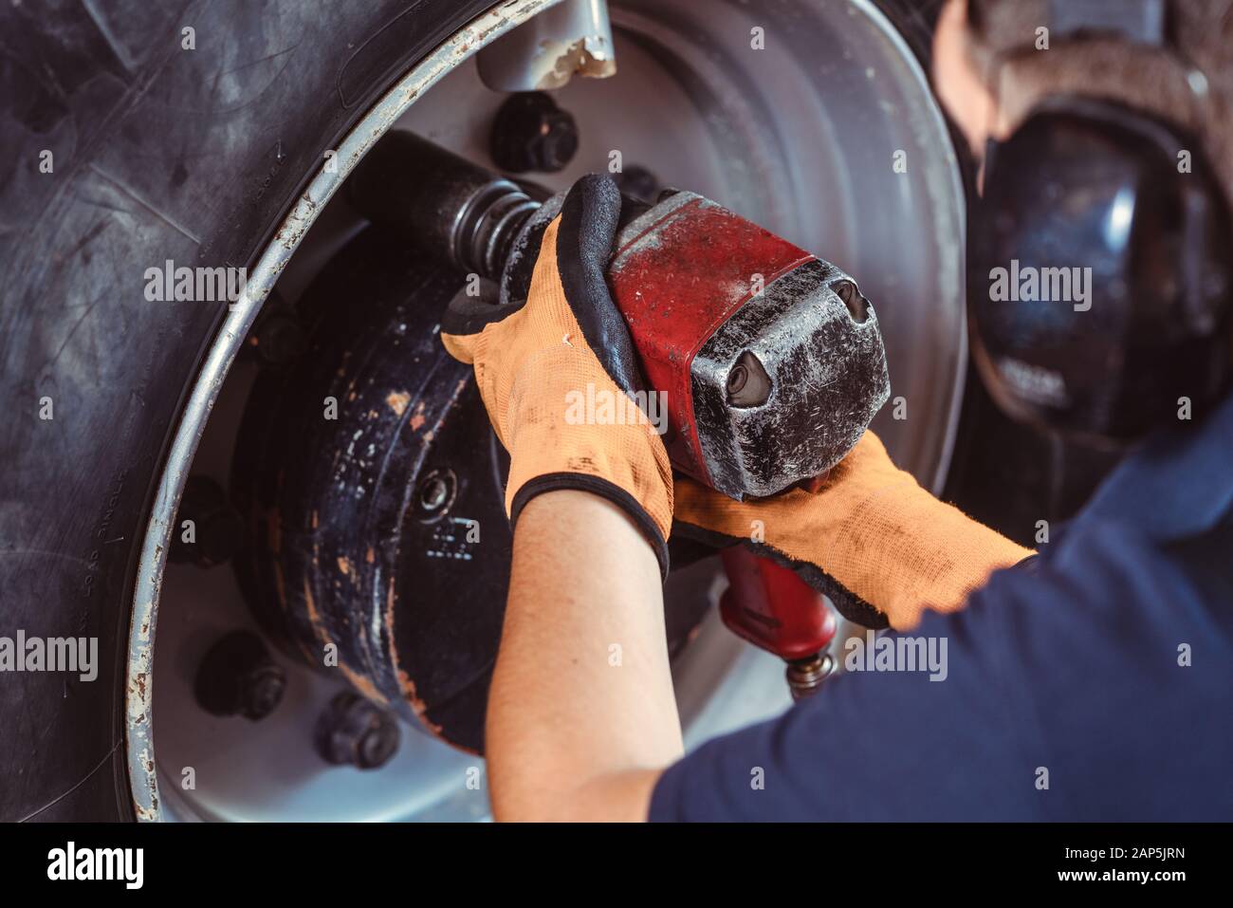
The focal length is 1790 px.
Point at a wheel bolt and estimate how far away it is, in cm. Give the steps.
Pixel: (239, 677)
Opposite edges: (198, 668), (285, 689)
Span in pixels = √((285 − 198)² + (689 − 668)²) = 89 px
Physical span ≈ 5.1 cm
Depth = focal length × physical span / span in pixels = 1790 × 5.1 / 89 = 102.6 cm
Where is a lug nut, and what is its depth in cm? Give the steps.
Pixel: (533, 135)
Opposite edges: (492, 128), (578, 139)
Span in pixels = √((578 − 492)² + (139 − 128)²) = 87 px
Physical span ≈ 5.0 cm
Depth = focal length × physical span / span in pixels = 1790 × 5.0 / 87 = 102.9 cm
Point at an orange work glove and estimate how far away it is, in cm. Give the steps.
Pixel: (567, 374)
Opposite edges: (571, 189), (664, 570)
Span in pixels = √((664 − 571)² + (570 − 189)²) = 392 px
Physical span ≈ 18.8 cm
Depth = focal length × physical span / span in pixels = 1790 × 18.8 / 392 = 85.8 cm
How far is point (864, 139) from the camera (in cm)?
113.9
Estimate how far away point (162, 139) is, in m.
0.743
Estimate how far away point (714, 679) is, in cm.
126.0
